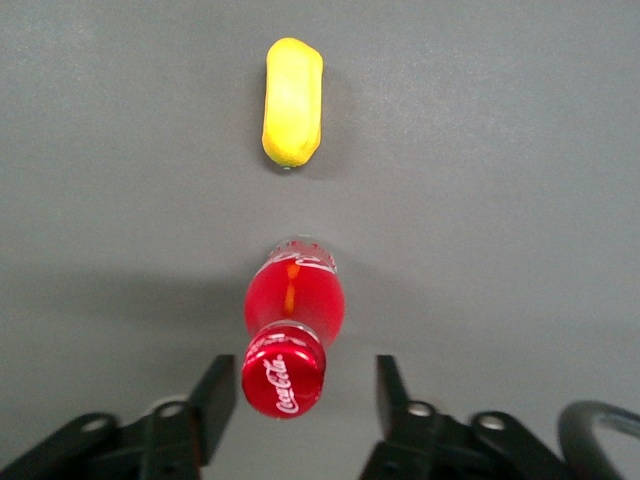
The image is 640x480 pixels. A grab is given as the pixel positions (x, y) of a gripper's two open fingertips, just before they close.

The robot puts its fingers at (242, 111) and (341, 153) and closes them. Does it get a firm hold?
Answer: Yes

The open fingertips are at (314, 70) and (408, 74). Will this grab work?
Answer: No

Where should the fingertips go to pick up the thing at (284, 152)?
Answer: [[254, 106], [335, 111]]

